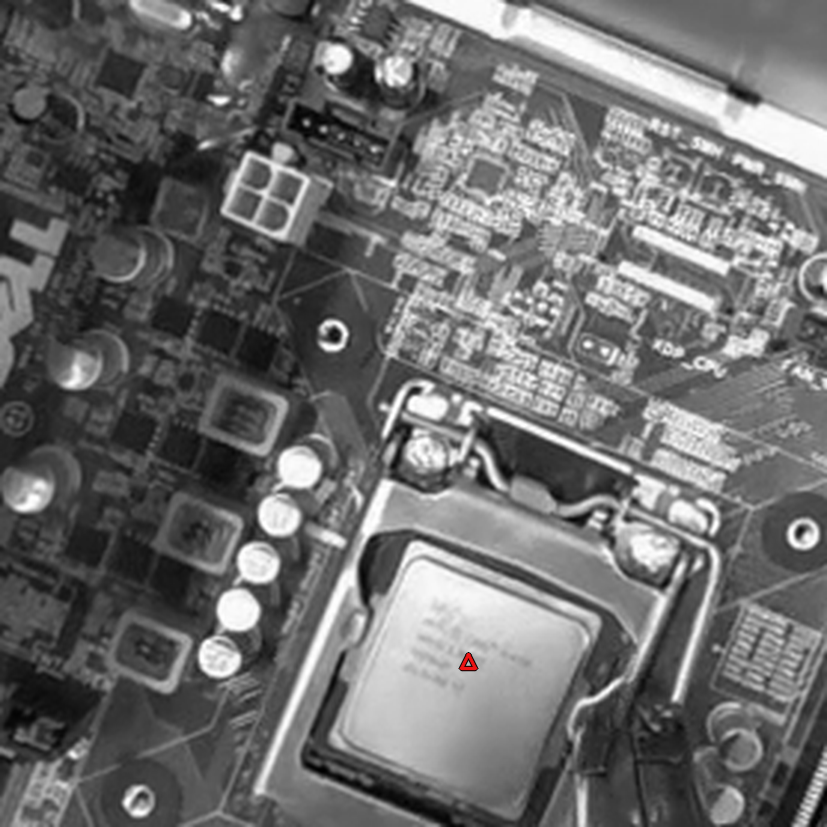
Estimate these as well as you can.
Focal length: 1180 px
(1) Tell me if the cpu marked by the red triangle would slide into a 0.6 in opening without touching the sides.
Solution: No.
